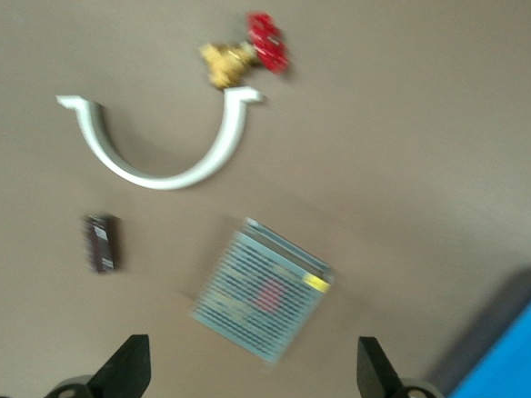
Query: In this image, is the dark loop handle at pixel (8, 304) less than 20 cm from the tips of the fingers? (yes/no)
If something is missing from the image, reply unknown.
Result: unknown
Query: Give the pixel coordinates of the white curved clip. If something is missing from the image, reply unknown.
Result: (164, 183)
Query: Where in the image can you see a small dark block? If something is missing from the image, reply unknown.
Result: (103, 243)
